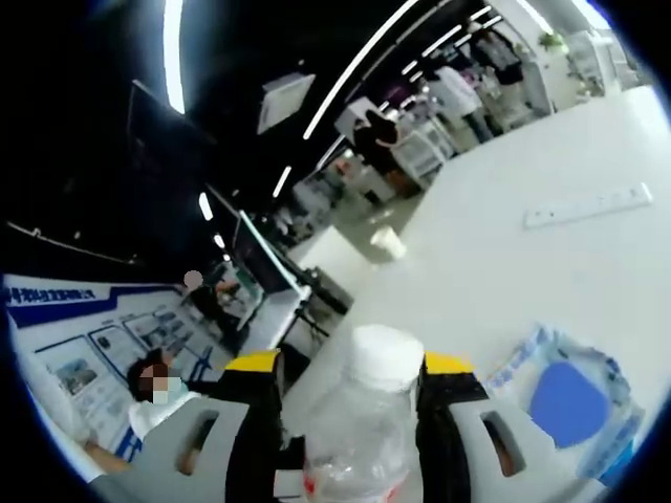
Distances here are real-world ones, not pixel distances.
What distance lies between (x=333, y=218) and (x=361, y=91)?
119.47 inches

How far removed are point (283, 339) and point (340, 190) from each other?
472.8 cm

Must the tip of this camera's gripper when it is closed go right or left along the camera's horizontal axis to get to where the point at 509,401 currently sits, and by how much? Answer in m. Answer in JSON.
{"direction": "right", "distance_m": 0.168}

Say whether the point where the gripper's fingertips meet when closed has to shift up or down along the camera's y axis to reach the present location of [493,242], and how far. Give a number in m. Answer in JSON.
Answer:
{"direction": "up", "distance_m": 0.081}

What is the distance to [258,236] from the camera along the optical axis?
480 millimetres

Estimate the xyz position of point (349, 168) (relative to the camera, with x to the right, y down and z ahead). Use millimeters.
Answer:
(84, -1881, 4513)

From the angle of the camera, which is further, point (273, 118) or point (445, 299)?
point (273, 118)

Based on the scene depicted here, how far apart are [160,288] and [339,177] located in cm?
449.7

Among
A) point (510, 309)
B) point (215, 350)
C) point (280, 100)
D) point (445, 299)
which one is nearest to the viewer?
point (510, 309)

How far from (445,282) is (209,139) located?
55.9 cm

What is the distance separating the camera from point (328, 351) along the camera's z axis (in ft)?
1.770

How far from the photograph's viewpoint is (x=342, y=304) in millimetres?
733

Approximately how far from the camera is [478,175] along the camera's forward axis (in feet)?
1.967

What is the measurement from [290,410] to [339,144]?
4974mm

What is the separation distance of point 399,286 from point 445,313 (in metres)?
0.184

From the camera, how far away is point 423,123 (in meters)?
2.767

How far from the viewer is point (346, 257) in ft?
6.802

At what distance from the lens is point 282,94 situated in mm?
2310

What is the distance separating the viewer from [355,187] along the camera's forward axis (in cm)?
462.9

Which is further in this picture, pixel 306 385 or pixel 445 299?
pixel 306 385

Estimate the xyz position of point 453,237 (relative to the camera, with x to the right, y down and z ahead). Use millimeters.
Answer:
(262, -44, 495)

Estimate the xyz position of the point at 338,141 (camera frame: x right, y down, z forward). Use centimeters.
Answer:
(-17.0, -253.1, 448.2)

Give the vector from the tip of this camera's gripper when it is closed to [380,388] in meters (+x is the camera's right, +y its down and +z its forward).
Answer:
(0.002, -0.005, -0.055)

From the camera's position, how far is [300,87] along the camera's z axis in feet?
7.938

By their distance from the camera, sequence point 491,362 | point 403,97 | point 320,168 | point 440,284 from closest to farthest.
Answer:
point 491,362, point 440,284, point 403,97, point 320,168

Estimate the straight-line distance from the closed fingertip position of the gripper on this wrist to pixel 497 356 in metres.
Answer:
0.219

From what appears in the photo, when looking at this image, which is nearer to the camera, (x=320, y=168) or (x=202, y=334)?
(x=202, y=334)
